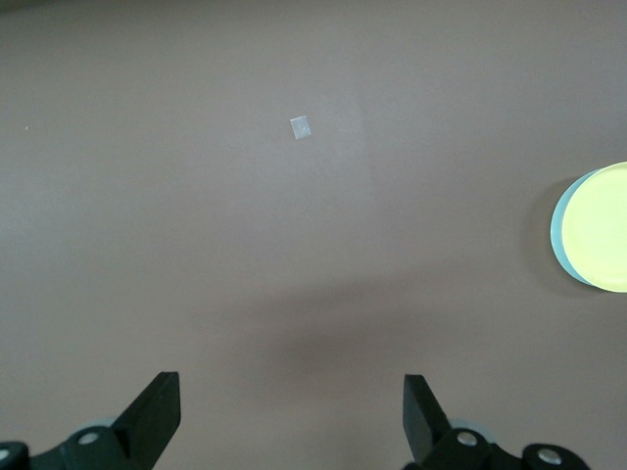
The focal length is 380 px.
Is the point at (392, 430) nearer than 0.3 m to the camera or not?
No.
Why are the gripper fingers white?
The gripper fingers are actually black.
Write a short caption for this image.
An open black gripper faces a mostly bare gray surface with round, colorful plate-like items at the right.
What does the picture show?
A robot gripper's two black fingers reach over a plain grayish surface with a small pale square on it and a round yellow-green item stacked on a light blue one at the right edge.
